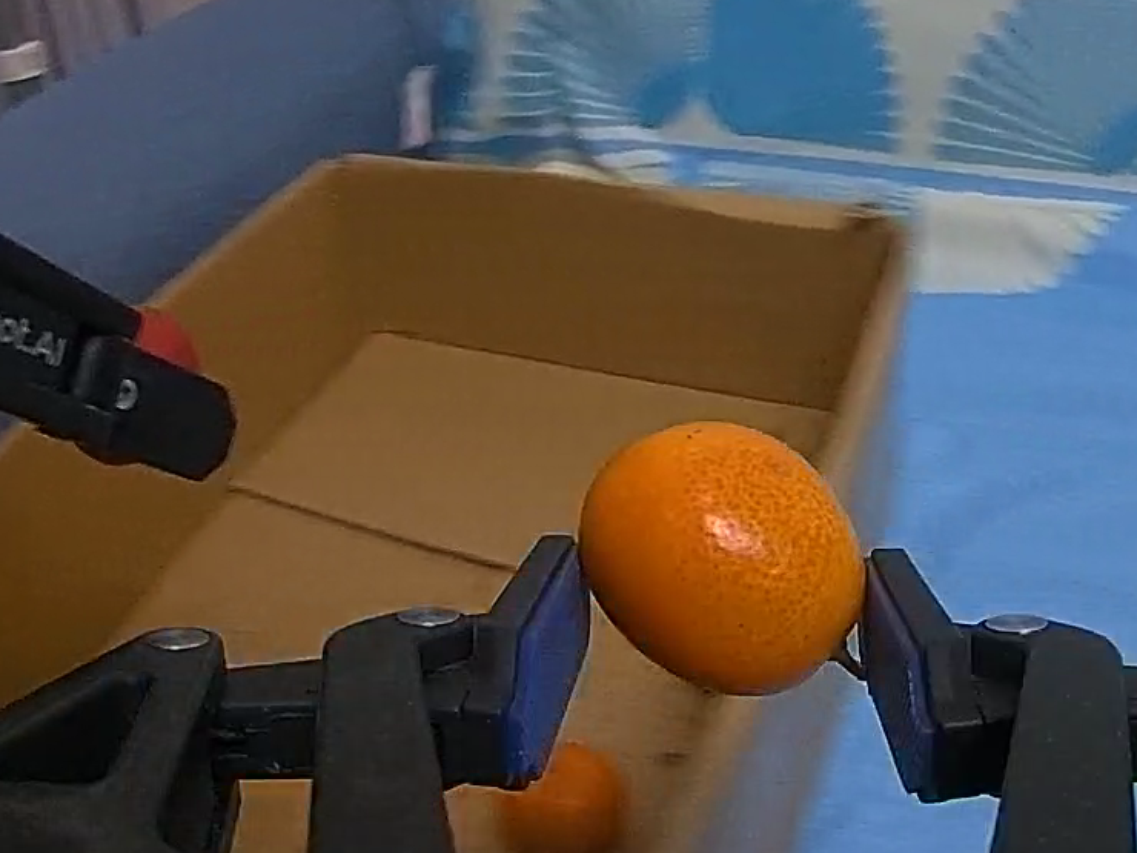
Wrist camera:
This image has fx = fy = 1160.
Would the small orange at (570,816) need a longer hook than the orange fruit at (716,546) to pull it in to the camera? yes
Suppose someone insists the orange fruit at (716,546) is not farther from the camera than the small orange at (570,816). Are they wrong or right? right
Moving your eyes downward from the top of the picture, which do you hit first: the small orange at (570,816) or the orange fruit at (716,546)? the orange fruit
